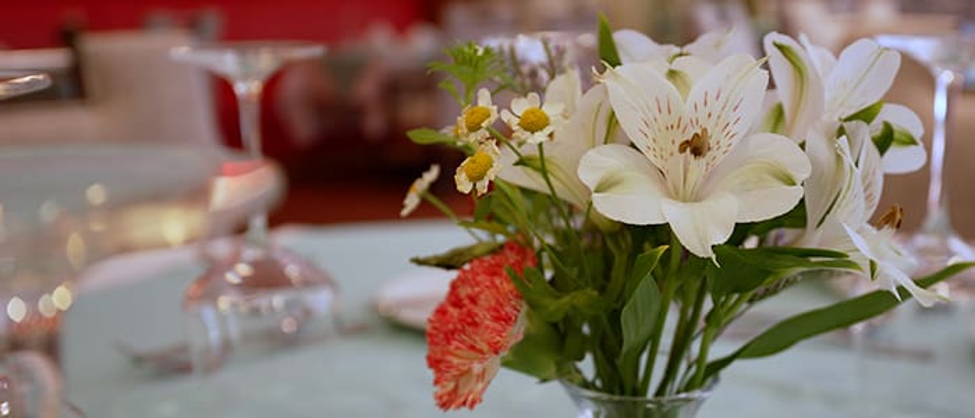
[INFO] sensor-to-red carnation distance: 518 millimetres
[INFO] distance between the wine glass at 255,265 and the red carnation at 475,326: 295 millimetres
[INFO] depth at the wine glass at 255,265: 792 millimetres
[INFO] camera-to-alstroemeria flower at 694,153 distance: 476 millimetres
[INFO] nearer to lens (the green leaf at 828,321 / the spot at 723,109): the spot at 723,109
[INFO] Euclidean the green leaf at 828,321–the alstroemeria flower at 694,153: 106 millimetres
